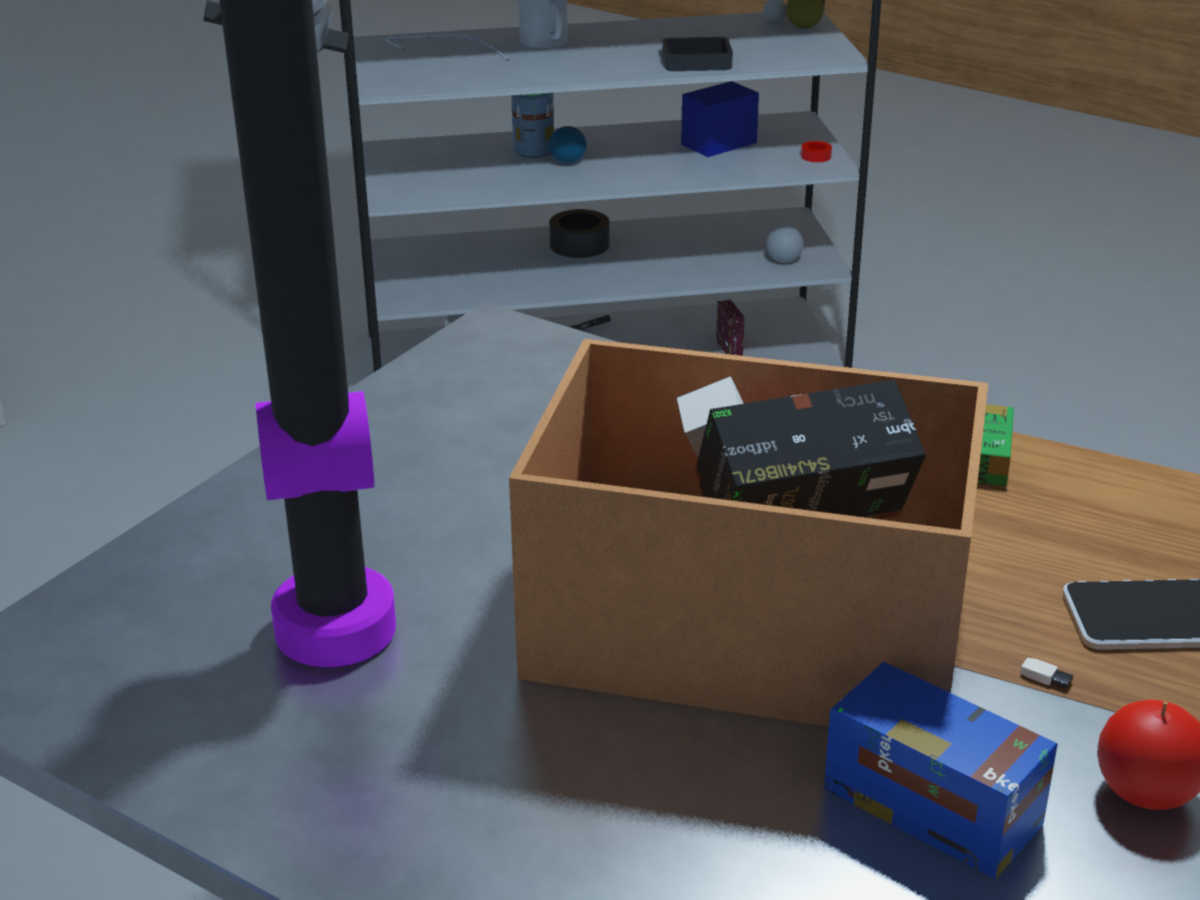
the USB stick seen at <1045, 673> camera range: 1.21 metres
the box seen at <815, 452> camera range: 1.13 metres
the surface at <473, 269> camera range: 3.11 metres
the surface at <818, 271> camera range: 3.09 metres
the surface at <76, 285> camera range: 3.53 metres
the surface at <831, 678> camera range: 1.15 metres
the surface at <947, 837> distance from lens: 1.06 metres
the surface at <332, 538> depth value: 1.19 metres
